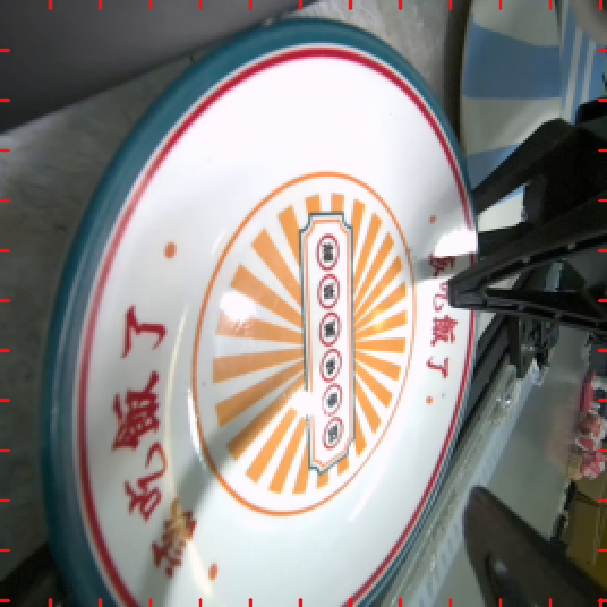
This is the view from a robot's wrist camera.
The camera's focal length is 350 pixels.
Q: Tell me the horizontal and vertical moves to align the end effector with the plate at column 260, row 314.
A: 1.1 centimetres left, 3.2 centimetres up
